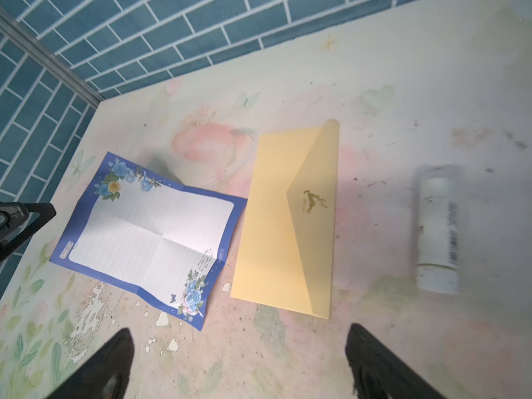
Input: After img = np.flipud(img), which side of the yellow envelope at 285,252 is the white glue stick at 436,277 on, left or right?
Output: right
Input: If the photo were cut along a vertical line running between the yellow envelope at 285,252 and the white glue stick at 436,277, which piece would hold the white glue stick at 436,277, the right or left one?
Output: right
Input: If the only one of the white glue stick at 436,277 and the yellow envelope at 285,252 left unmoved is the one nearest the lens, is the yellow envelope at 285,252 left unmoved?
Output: no
